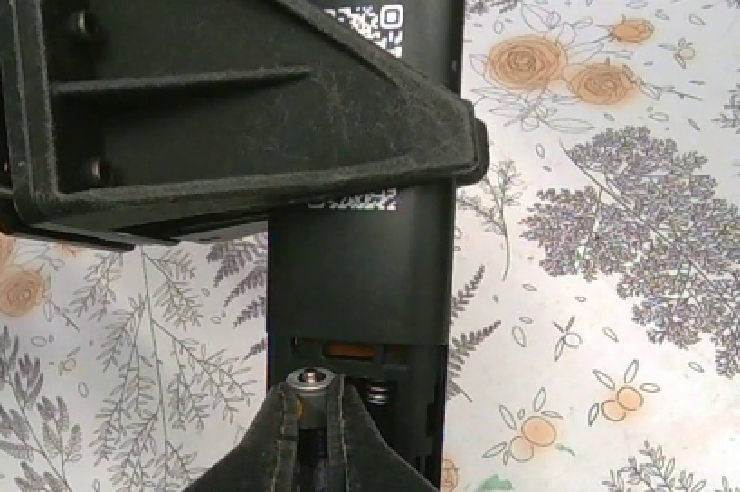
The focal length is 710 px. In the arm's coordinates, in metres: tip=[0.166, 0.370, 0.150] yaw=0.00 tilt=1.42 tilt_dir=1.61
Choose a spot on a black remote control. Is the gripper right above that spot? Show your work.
Black remote control: pixel (364, 270)
Where the gripper would land: (316, 403)
Gap right in the picture ~ 0.014 m
Gap up in the picture ~ 0.020 m
Picture right, in the arm's axes = (cos(yaw), sin(yaw)) = (cos(0.00), sin(0.00)) = (1.000, 0.000)
Picture up, in the arm's axes = (-sin(yaw), cos(yaw)) = (0.000, 1.000)
Move = gap right * picture right + gap up * picture up = 0.014 * (1.000, 0.000) + 0.020 * (0.000, 1.000) = (0.014, 0.020) m
Goal = tip + move = (0.166, 0.370) + (0.014, 0.020) = (0.180, 0.390) m
Length of the move = sqrt(0.014**2 + 0.020**2) = 0.024 m
Lined up (within 0.02 m)? 0.024 >= 0.02, so no
